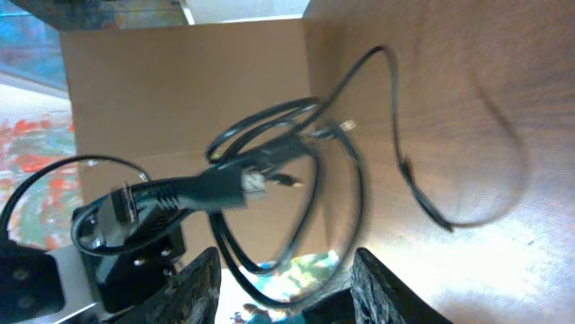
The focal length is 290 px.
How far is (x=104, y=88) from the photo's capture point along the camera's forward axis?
90.3 cm

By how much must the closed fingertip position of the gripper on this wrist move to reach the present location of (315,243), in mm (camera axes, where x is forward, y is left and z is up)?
(961, -111, -265)

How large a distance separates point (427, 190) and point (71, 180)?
2638 millimetres

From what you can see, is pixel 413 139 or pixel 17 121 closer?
pixel 413 139

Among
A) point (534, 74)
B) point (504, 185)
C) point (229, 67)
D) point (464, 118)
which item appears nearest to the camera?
point (534, 74)

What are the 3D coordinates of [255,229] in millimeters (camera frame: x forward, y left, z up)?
(1009, 102, -239)

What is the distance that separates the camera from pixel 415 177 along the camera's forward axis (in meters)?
0.46

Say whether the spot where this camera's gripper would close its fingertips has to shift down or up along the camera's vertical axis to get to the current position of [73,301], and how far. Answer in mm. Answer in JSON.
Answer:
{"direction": "down", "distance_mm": 65}

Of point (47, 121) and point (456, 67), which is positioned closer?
point (456, 67)

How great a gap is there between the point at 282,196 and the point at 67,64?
2.596 ft

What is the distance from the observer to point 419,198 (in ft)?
1.48

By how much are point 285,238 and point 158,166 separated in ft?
1.60

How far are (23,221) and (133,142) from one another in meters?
2.07

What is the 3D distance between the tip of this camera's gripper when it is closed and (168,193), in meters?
0.13

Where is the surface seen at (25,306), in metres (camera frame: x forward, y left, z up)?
(0.181, 0.162, -0.091)

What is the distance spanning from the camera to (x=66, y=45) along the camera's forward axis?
0.89m

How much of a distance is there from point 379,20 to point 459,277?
0.42 meters

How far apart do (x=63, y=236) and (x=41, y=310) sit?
2.65m

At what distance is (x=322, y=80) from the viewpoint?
2.828ft

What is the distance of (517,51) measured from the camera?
268mm

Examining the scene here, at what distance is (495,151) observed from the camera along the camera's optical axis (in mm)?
305

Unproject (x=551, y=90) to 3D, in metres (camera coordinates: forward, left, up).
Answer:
(0.244, -0.224, 0.059)

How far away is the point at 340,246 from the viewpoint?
89.3cm

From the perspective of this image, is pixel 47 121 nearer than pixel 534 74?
No

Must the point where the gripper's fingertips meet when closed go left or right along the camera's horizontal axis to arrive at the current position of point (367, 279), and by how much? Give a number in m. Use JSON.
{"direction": "right", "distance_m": 0.022}

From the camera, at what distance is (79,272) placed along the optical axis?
0.21 meters

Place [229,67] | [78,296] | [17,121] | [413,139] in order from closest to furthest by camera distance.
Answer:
[78,296] < [413,139] < [229,67] < [17,121]
